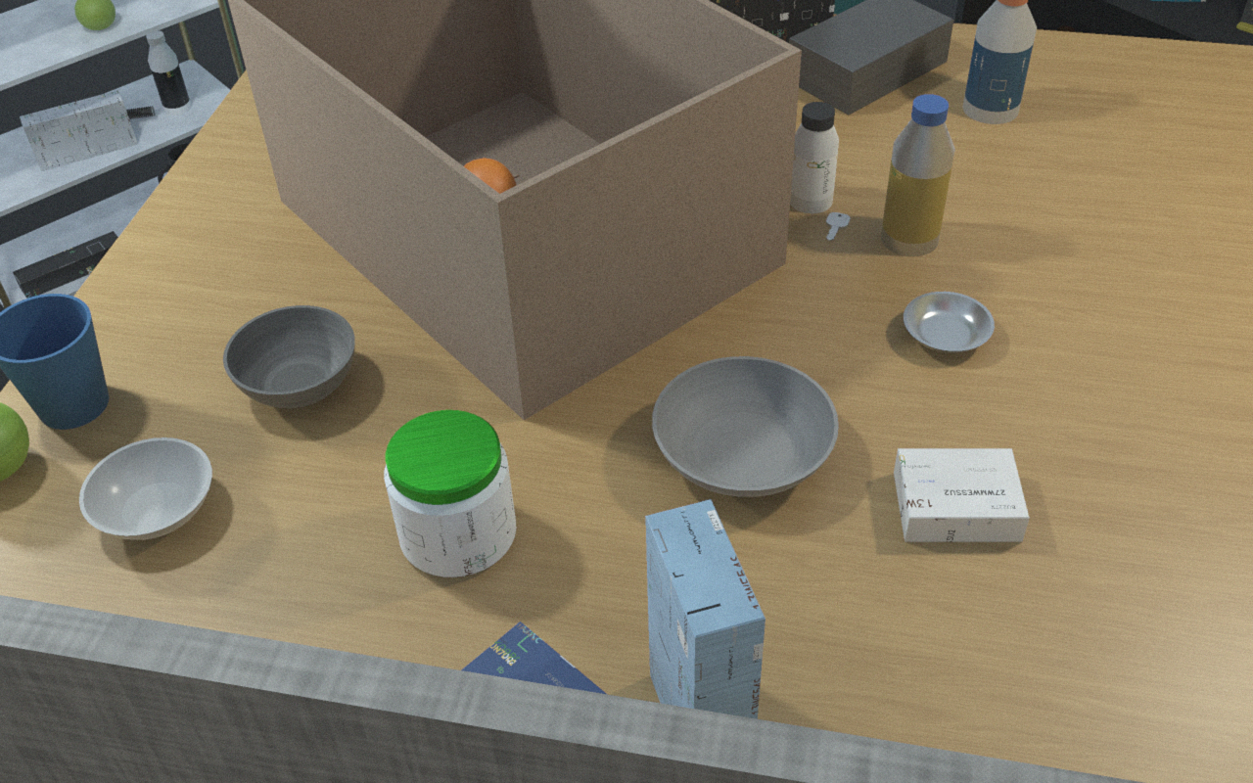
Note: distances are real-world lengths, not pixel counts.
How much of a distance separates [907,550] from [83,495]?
24.30 inches

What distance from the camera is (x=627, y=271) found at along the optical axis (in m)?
1.054

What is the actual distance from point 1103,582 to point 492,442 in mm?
448

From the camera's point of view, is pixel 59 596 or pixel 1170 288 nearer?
pixel 59 596

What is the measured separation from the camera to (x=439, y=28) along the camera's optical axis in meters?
1.296

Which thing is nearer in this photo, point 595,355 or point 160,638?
point 160,638

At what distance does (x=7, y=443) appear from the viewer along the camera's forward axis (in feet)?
3.306

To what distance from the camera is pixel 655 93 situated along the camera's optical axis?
1.221 m

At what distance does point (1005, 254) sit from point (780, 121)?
10.65 inches

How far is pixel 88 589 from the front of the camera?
0.960m

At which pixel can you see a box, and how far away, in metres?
[960,495], 0.963 metres

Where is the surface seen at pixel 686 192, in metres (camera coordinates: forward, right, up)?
(1.048, 0.048, 0.159)

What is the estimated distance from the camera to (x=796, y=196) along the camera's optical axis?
4.096 feet

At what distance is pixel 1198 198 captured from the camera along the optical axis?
1254 mm

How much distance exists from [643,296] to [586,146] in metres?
0.311

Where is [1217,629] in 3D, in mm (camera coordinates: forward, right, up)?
(908, 410, -165)

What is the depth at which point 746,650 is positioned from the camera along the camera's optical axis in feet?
2.419

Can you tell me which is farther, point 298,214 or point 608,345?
point 298,214
